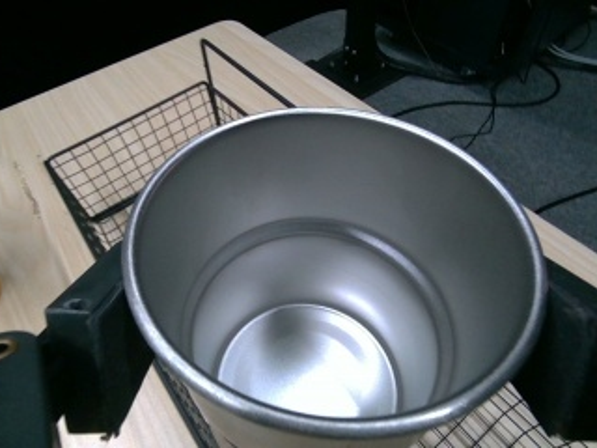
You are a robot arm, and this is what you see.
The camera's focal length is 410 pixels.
Input: Work out how far the surface at (271, 198) is from the camera's viewpoint.
Output: Approx. 0.100 m
Input: Distance of the surface at (474, 96) from the lens?
Output: Approx. 1.553 m
Input: With the surface at (2, 241) as zero, what's the depth of the surface at (590, 19)?
Output: Approx. 1.556 m
Input: hey which is further back, the surface at (513, 299) or the surface at (571, 234)
Output: The surface at (571, 234)
Input: How far into the scene is the surface at (103, 280), counting from the camera?
Output: Approx. 0.068 m
